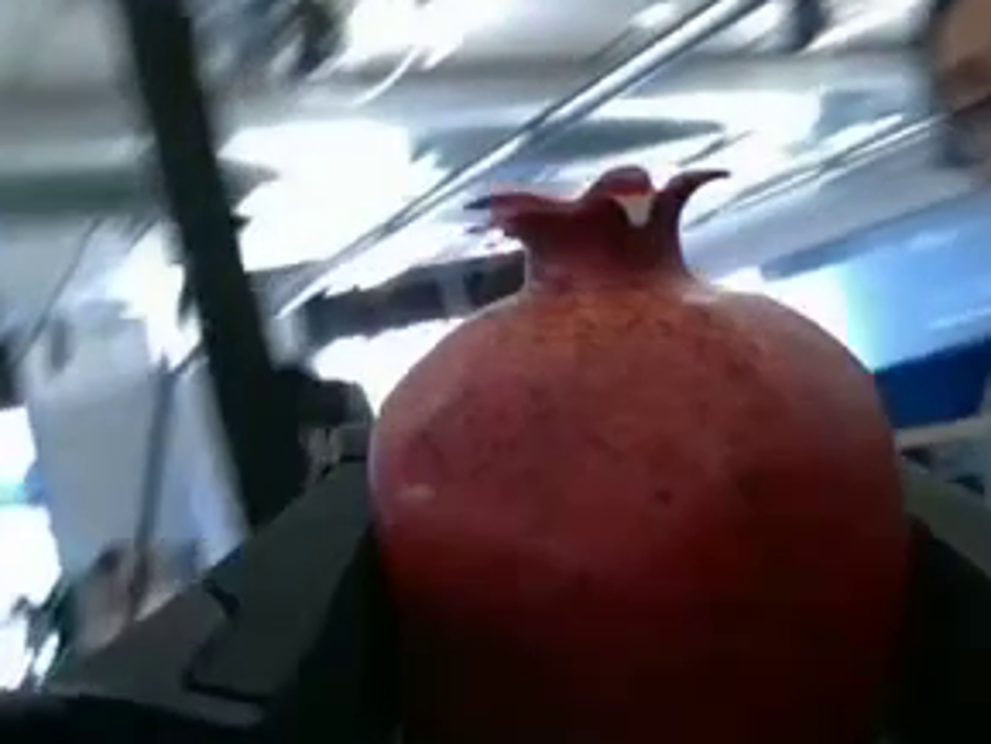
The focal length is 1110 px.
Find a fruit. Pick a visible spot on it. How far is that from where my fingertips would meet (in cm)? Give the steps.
Where the fingertips would meet: pixel (629, 483), depth ≈ 11.0 cm
Fruit: pixel (636, 464), depth ≈ 7.8 cm
Ahead = object depth − fingertip depth = 7.8 − 11.0 = -3.2 cm
Right of the fingertips ≈ -0.2 cm
Down from the fingertips ≈ -0.7 cm
Straight-line distance = √(ahead² + right² + down²) = √((-3.2)² + (-0.2)² + (-0.7)²) = 3.3 cm
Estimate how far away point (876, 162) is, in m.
4.376
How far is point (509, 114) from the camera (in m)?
4.028
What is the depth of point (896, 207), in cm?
432.7
